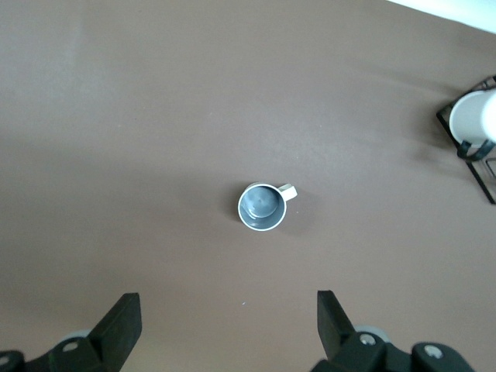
sideways offset the cup at (262,207) vs gripper
[1] 4.0cm to the left
[2] 4.0cm to the right
2

sideways offset the handle at (288,191) vs gripper
[1] 8.6cm to the right
[2] 8.6cm to the left
1

What is the distance between the camera and the cup at (262,207)?
[1] 94.4cm
[2] 59.9cm
2

how far forward along the gripper's axis is the handle at (288,191) relative to the finger tips
[1] 39.2cm
[2] 18.5cm
[3] 8.7cm
1

What's the vertical misalignment between the gripper heading and the handle at (288,191), seen in the wrist cam? (in centimetres)
0.6cm up

